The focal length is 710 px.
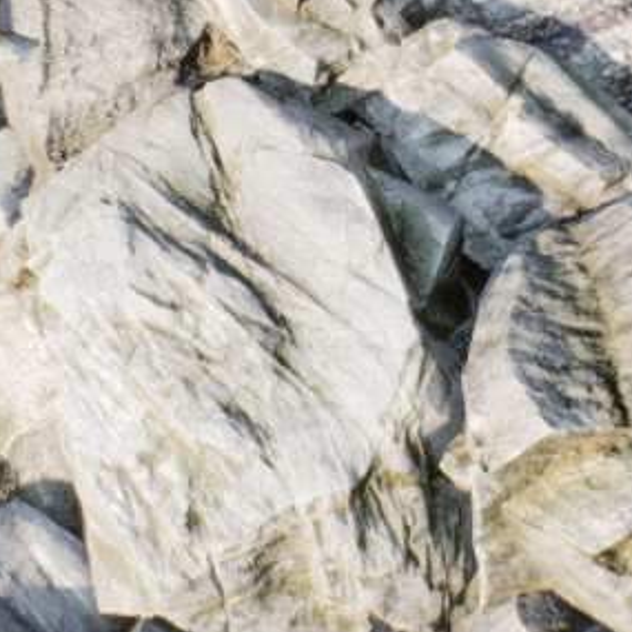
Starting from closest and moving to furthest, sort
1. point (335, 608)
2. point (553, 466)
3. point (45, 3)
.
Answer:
point (553, 466), point (335, 608), point (45, 3)

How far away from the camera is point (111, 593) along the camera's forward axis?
8878mm

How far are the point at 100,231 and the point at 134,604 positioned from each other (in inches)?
167

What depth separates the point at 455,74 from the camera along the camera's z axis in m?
8.34

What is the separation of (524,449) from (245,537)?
2.96m

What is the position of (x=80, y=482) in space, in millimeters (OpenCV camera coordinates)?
(-2681, 1794, 8453)

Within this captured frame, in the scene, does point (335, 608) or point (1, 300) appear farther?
point (1, 300)

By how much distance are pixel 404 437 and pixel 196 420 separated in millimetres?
2157

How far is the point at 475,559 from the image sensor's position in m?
8.10

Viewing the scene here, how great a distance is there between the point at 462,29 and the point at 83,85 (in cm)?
528

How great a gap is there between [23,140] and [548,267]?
24.7 feet

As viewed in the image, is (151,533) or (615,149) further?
(615,149)

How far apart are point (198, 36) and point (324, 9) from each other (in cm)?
199

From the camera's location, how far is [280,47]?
28.7 ft

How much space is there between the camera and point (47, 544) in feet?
30.0

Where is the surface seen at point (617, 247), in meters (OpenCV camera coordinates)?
(2.90, -0.72, 7.02)

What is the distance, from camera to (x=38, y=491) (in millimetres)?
9672

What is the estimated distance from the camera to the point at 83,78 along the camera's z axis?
31.2ft

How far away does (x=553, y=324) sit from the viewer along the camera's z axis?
678 cm

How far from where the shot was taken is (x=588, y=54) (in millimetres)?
8830

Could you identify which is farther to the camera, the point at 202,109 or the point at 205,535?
the point at 202,109

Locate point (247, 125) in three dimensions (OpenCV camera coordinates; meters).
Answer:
(-0.87, -2.44, 8.67)

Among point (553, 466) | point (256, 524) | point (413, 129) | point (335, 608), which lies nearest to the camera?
point (553, 466)
